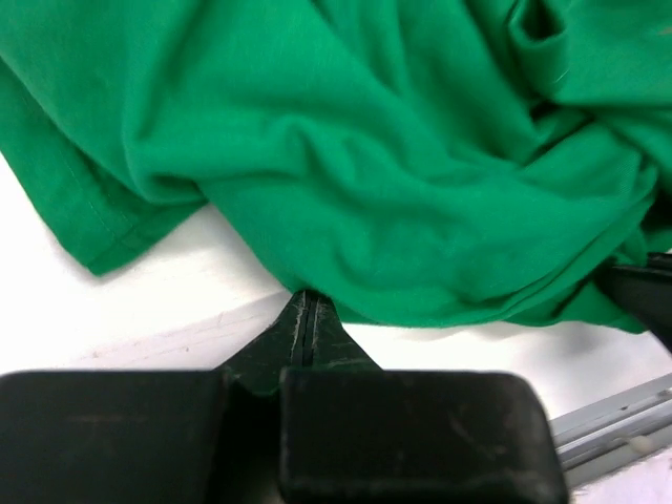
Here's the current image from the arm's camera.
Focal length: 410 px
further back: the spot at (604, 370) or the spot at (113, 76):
The spot at (604, 370)
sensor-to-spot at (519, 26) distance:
13cm
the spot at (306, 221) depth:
13cm
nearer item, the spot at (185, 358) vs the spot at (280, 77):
The spot at (280, 77)
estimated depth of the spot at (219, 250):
15cm
